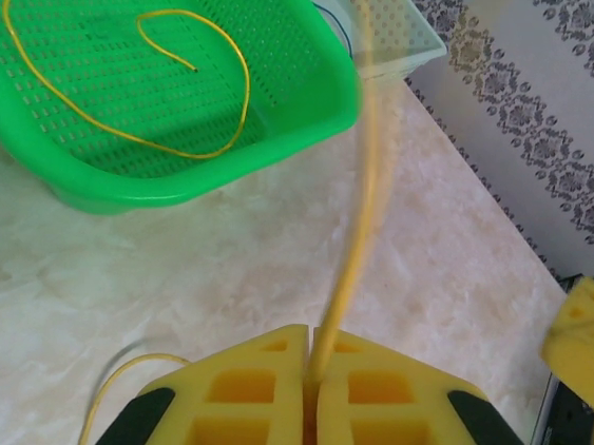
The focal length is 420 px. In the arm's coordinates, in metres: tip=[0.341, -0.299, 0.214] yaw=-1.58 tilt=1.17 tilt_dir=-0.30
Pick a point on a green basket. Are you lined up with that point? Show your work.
Green basket: at (80, 38)
Going straight down, the gripper lands at: (111, 430)
Offset right in the picture ≈ -0.099 m
Offset up in the picture ≈ 0.266 m
Picture right, in the arm's axes = (cos(yaw), sin(yaw)) = (cos(-1.58), sin(-1.58)) = (-0.009, -1.000)
Picture up, in the arm's axes = (-sin(yaw), cos(yaw)) = (1.000, -0.009)
Move = offset right × picture right + offset up × picture up = -0.099 × (-0.009, -1.000) + 0.266 × (1.000, -0.009) = (0.267, 0.097) m
Target = tip + move = (0.341, -0.299) + (0.267, 0.097) = (0.608, -0.202) m
Distance to move = √(0.267² + 0.097²) = 0.284 m
Lined up (within 0.02 m)? 0.284 ≥ 0.02, so no
